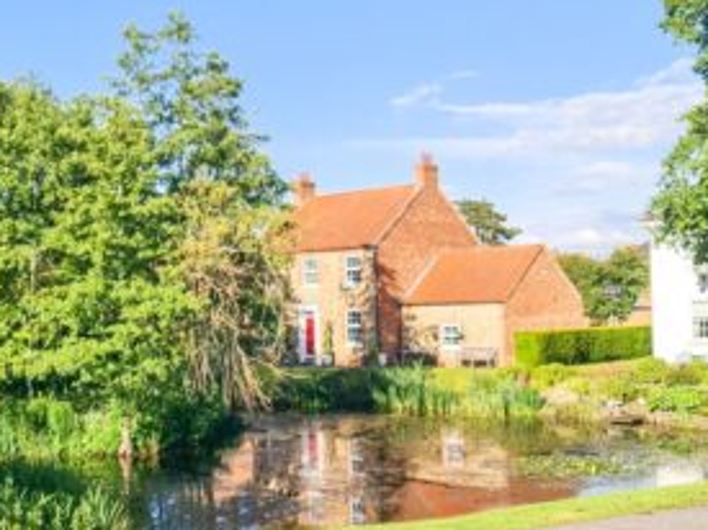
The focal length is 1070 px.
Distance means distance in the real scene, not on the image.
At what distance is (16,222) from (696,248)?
644 inches

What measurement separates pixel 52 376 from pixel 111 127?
6.79 meters

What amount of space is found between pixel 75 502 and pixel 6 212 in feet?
38.0

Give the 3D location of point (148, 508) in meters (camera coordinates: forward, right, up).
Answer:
(19.82, -3.88, -4.58)

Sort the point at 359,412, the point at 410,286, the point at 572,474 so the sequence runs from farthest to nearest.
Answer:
the point at 410,286 > the point at 359,412 > the point at 572,474

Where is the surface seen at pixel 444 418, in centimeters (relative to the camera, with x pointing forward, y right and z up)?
(3539, 294, -506)

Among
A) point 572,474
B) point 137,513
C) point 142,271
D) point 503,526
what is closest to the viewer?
point 503,526

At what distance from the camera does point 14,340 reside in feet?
82.6

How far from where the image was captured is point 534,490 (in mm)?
21029

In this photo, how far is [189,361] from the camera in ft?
106

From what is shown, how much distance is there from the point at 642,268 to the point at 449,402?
43.6 meters

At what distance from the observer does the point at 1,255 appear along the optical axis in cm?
2495

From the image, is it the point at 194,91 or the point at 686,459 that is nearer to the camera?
the point at 686,459

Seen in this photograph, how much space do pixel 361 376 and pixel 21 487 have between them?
23.1 meters

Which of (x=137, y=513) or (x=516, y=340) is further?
(x=516, y=340)

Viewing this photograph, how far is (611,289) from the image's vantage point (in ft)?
253

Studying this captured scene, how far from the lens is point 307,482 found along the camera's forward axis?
23.2 m

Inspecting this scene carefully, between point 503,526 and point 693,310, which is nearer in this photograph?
point 503,526

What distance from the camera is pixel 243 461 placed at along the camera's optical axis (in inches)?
1053

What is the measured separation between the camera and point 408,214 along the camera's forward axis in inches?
2041

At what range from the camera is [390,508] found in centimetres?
1982

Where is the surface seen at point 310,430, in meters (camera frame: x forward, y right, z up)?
(32.97, -1.37, -5.15)

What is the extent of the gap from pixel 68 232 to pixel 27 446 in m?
5.24
